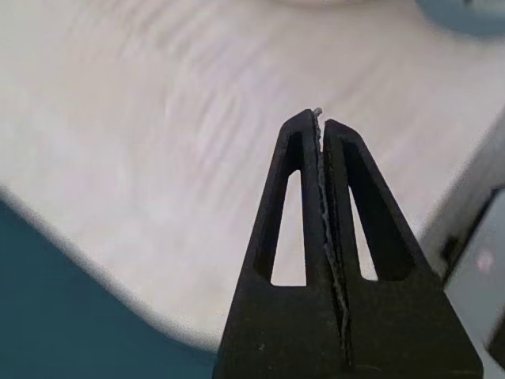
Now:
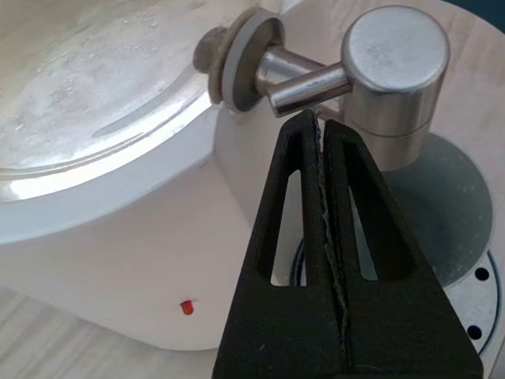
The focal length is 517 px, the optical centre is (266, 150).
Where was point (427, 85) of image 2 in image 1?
out of view
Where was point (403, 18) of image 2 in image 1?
out of view
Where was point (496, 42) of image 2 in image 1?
out of view
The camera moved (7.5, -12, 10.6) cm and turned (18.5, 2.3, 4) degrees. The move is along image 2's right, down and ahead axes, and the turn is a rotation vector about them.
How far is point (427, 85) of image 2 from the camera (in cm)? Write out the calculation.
Match in image 1: out of view, so can't triangulate
Depth ~ 10.5 cm
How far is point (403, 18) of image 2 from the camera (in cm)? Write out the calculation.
Match in image 1: out of view, so can't triangulate
Depth ~ 11.1 cm
